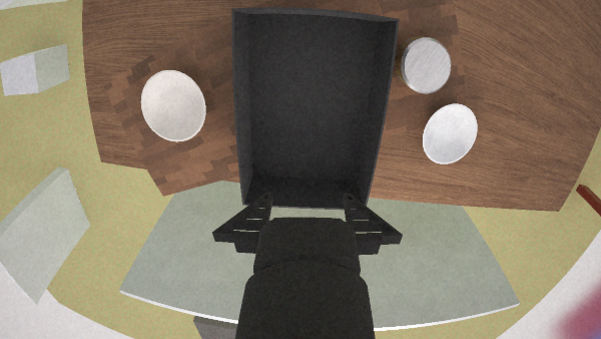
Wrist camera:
**Find the depth of the spot at pixel <503, 304>.
[1] 86.0 cm
[2] 60.7 cm
[3] 121.9 cm**
[2] 60.7 cm

**What distance separates the can at <423, 64> from the camera?
[1] 8.9 cm
[2] 13.6 cm
[3] 20.7 cm
[4] 31.5 cm**
[4] 31.5 cm

**Guess how far the bin at <310, 102> is from the lens.
[1] 38.4 cm
[2] 76.6 cm**
[1] 38.4 cm

**camera to the spot at pixel <250, 49> distance pls
[1] 16.6 cm
[2] 8.1 cm
[3] 34.2 cm
[4] 3.9 cm**
[3] 34.2 cm

